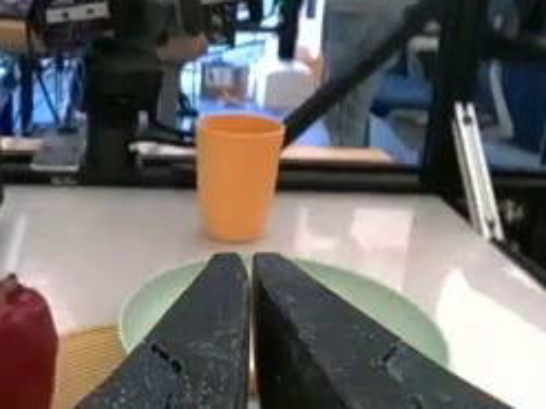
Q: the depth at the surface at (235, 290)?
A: The camera is 0.090m from the surface at (235, 290).
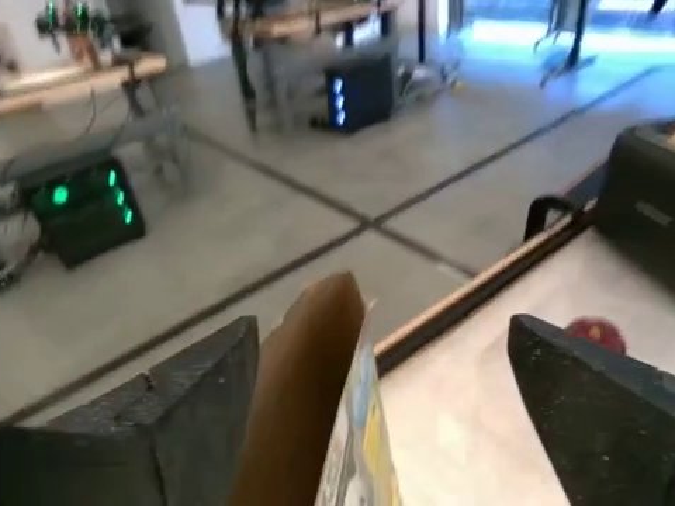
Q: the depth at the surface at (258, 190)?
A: The camera is 2.908m from the surface at (258, 190).
